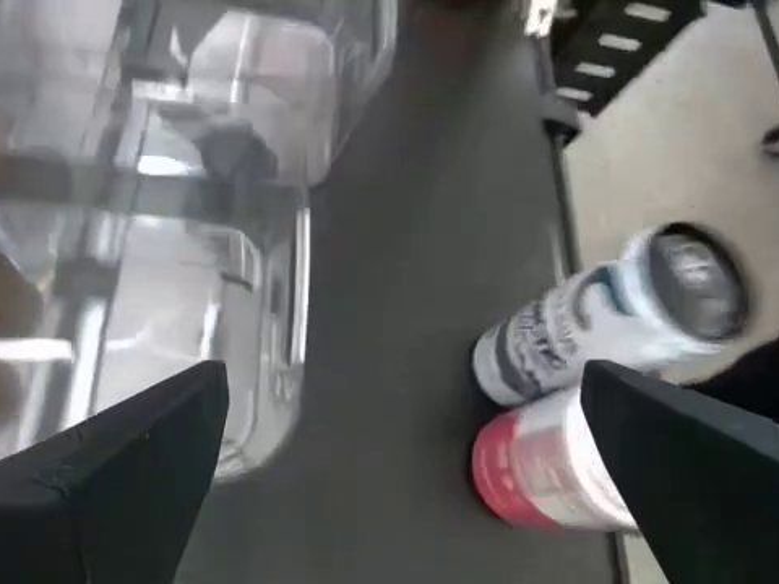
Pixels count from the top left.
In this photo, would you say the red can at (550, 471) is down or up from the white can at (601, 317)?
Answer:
Down.
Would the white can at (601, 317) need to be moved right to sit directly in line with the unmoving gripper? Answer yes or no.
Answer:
No.
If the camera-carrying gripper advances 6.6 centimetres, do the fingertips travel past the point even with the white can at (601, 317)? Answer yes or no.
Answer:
No.
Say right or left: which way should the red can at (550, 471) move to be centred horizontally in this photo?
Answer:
Left.
